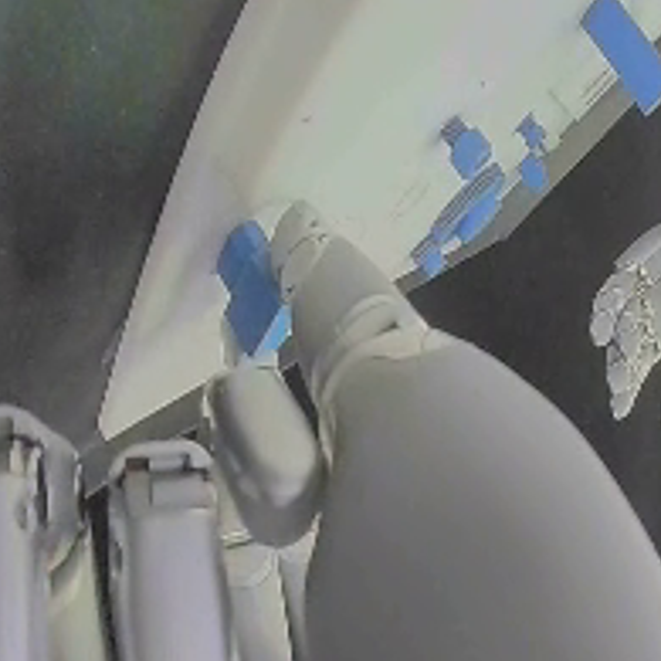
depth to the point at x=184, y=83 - 3.3 in
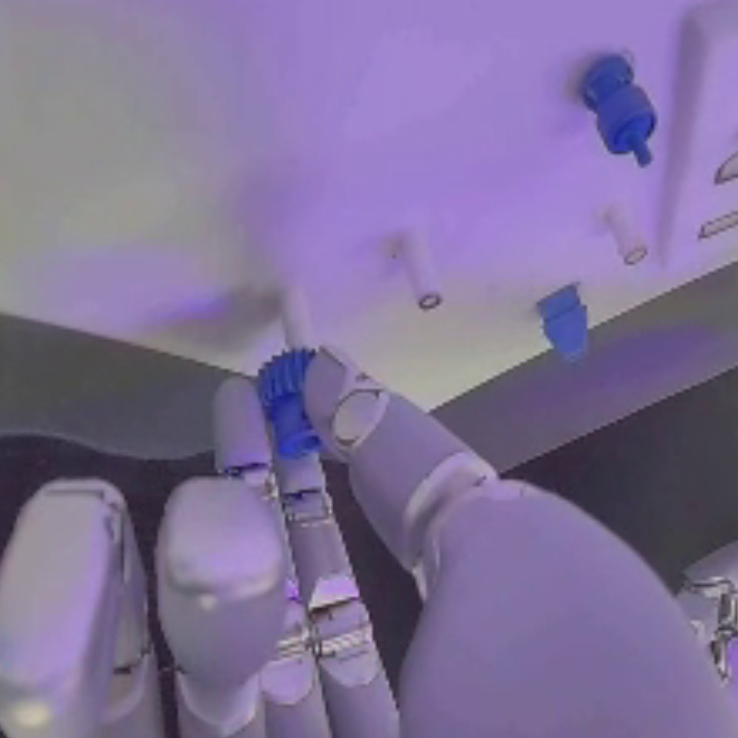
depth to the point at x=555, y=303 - 7.6 in
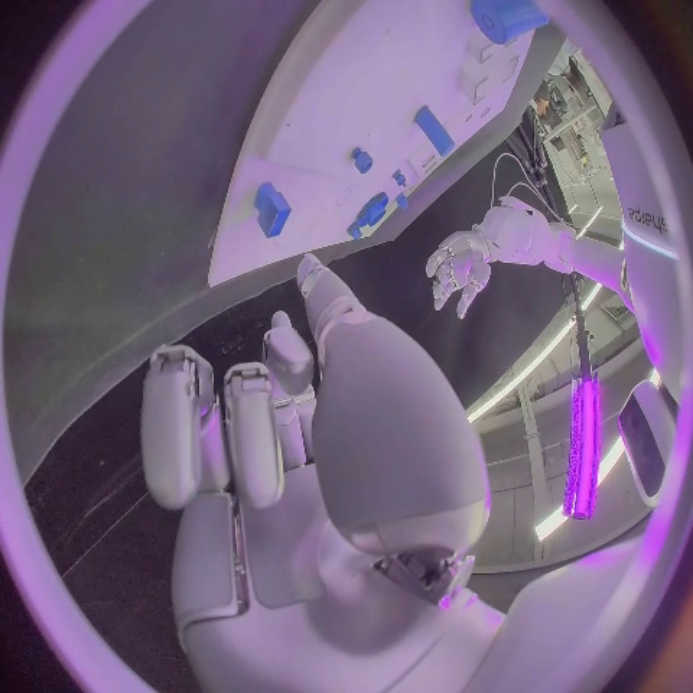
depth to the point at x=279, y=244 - 7.7 in
